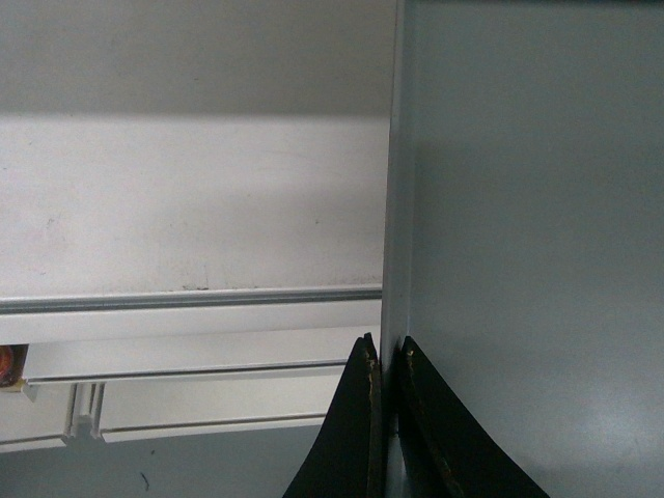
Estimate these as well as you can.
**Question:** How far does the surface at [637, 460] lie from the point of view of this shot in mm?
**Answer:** 105 millimetres

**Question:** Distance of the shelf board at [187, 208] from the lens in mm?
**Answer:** 255 millimetres

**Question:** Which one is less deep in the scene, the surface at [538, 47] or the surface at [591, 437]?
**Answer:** the surface at [591, 437]

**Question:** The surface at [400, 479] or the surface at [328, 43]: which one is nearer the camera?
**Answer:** the surface at [400, 479]

